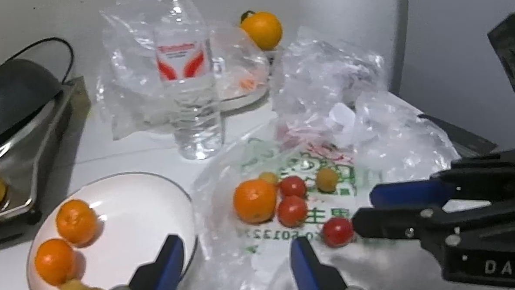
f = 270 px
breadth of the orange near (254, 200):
38mm.
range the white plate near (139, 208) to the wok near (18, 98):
294mm.
